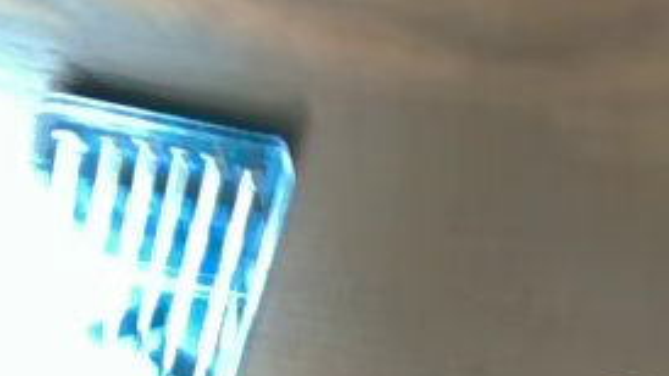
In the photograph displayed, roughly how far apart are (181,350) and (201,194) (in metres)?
0.05

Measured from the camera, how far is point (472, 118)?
23.4 centimetres

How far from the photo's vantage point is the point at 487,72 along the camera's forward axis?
0.23 meters

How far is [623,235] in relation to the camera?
0.840 feet

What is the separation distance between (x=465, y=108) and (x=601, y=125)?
0.04 m

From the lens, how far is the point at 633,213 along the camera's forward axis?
0.25m

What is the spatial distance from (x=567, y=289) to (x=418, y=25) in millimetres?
98

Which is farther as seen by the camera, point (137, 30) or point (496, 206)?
point (496, 206)

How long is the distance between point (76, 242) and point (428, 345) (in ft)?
0.38

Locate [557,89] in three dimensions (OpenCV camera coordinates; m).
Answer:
(0.061, -0.028, 0.234)

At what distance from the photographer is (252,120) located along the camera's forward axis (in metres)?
0.22

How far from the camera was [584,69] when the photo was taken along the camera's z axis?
0.23m

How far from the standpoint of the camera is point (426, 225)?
245 mm

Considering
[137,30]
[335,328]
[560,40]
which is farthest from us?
[335,328]

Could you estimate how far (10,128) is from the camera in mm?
212

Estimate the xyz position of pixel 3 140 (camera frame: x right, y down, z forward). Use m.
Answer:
(-0.094, -0.013, 0.213)

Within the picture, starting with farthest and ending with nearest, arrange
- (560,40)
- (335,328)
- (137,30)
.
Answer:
1. (335,328)
2. (560,40)
3. (137,30)

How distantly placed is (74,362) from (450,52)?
5.83 inches

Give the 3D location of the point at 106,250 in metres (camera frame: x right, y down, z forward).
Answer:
(-0.068, 0.019, 0.231)

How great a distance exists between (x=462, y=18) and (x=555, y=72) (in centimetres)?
3.1

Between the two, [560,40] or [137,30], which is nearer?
[137,30]

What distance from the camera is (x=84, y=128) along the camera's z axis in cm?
21.6
